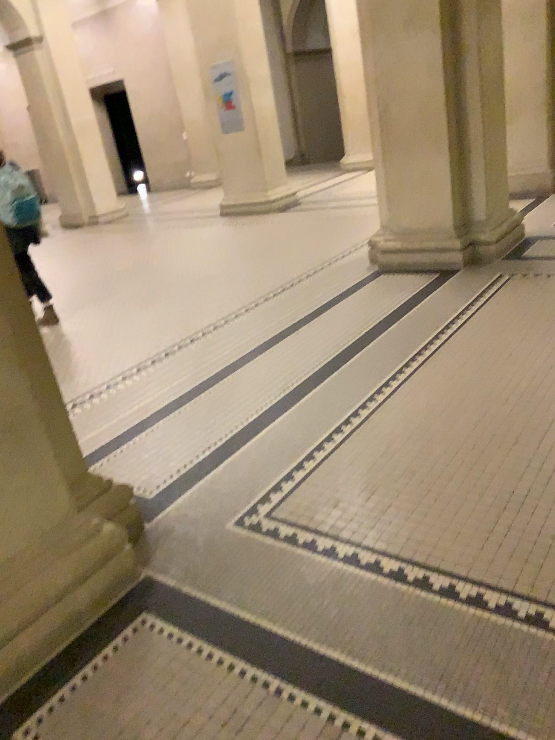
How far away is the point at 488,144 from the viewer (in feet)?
15.0

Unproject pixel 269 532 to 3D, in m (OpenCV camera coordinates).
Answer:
(-0.03, 0.61, 2.20)

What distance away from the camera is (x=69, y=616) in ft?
6.03

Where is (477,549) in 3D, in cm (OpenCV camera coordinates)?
(63, 59, 193)

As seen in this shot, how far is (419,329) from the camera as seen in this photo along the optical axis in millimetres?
3762

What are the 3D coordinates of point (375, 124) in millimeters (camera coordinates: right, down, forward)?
(750, -1790, 4633)

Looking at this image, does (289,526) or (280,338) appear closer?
(289,526)

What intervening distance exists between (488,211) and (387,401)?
2.55m

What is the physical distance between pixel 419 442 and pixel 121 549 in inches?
49.7

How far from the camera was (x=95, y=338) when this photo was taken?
479 cm

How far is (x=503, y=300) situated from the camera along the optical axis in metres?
3.94

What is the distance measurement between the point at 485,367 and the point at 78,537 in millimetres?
2095

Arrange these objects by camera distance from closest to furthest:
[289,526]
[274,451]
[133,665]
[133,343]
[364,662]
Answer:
[364,662], [133,665], [289,526], [274,451], [133,343]

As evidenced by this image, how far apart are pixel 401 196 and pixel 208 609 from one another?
3.73m

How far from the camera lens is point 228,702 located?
1575mm

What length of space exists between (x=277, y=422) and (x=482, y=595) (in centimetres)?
142

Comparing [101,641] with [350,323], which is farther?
[350,323]

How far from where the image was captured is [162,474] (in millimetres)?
2725

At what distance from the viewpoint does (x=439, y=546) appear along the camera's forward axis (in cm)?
197

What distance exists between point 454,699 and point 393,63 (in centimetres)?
417

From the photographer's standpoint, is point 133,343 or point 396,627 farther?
point 133,343

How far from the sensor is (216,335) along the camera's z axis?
4398 mm

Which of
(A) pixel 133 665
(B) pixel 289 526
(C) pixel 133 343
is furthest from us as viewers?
(C) pixel 133 343
